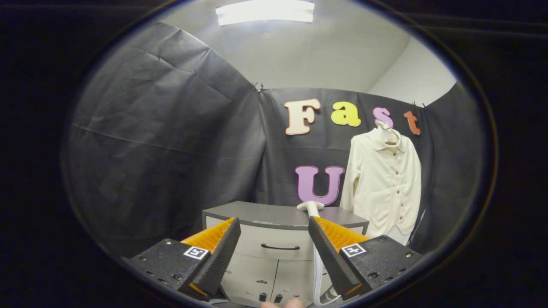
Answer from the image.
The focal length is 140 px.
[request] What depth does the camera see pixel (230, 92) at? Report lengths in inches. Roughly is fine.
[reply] Approximately 26 inches.
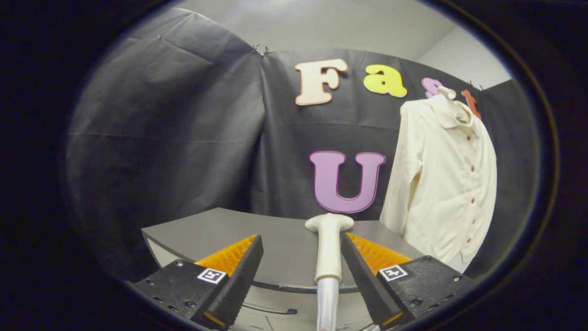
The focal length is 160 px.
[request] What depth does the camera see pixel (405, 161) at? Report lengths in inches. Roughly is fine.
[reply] Approximately 11 inches.
